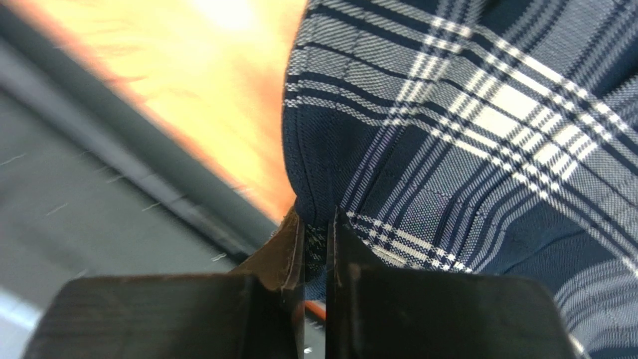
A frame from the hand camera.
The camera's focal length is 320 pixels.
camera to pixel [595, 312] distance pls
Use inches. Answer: Looks like 7.0 in.
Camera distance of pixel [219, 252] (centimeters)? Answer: Somewhere near 17.3 cm.
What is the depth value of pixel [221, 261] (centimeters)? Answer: Somewhere near 17.6 cm.
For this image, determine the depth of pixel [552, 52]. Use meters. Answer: Around 0.123 m.
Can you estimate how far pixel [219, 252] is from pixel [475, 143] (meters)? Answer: roughly 0.138 m
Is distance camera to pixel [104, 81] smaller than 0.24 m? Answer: Yes.
